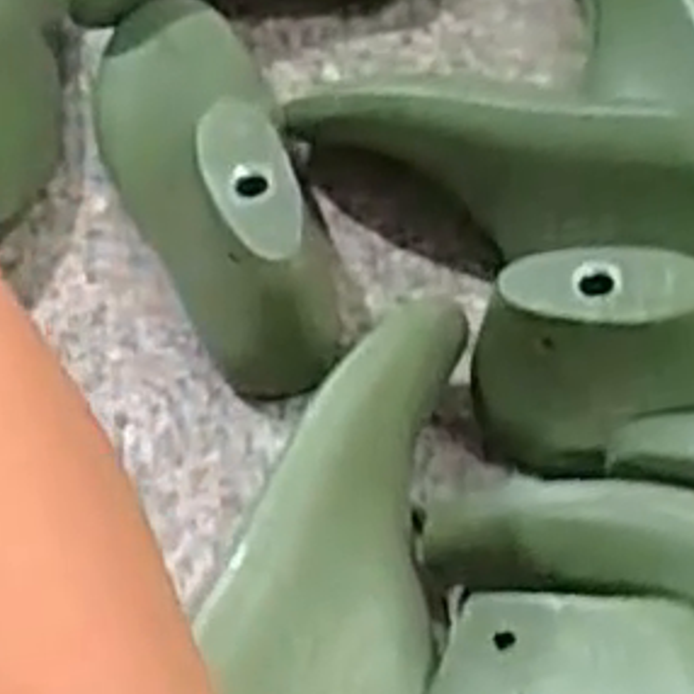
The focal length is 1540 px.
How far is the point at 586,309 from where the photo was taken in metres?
0.484

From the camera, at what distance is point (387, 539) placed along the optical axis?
1.539 feet

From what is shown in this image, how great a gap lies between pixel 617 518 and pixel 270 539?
10.4 centimetres

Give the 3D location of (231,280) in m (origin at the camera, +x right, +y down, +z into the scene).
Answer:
(-0.039, -0.022, 0.523)

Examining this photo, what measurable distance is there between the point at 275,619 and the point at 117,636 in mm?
267

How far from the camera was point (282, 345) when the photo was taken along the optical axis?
0.528m

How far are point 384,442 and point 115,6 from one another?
24.5 cm

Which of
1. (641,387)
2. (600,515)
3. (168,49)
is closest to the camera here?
(600,515)

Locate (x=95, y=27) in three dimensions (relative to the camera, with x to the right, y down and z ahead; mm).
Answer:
(-101, -128, 631)

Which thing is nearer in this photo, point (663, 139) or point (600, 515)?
point (600, 515)

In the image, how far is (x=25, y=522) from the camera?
7.48 inches

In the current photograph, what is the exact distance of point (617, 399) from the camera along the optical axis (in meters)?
0.510

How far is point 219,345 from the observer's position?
1.785 ft

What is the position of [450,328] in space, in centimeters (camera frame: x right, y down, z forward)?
(3.5, -0.6, 51.6)

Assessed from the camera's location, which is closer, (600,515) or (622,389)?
(600,515)

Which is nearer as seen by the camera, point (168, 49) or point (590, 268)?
point (590, 268)

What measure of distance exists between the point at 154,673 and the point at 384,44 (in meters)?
0.504

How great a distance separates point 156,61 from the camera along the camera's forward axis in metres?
0.592

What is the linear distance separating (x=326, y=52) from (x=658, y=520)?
291 millimetres

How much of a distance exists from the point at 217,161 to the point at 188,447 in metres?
0.103

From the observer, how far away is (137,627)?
0.638 ft

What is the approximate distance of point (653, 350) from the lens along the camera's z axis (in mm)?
499

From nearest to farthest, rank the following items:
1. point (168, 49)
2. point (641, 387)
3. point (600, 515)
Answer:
point (600, 515) → point (641, 387) → point (168, 49)
